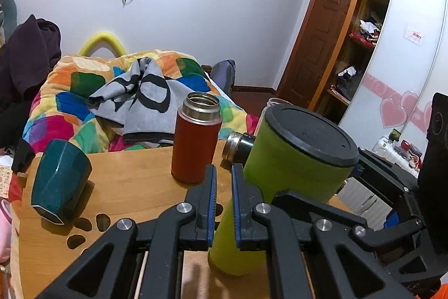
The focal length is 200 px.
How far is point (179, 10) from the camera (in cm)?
149.3
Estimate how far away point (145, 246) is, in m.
0.063
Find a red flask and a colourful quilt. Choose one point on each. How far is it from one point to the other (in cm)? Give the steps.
Red flask: at (195, 138), depth ≈ 23.9 cm
Colourful quilt: at (84, 84), depth ≈ 57.2 cm
Difference in the image plane ≈ 51.0 cm
Depth difference = 57.2 - 23.9 = 33.3 cm
Total distance = √(difference in the image plane² + depth difference²) = √(51.0² + 33.3²) = 60.9 cm
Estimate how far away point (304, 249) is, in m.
0.067
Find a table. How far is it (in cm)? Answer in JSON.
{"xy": [130, 201], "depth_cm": 22.1}
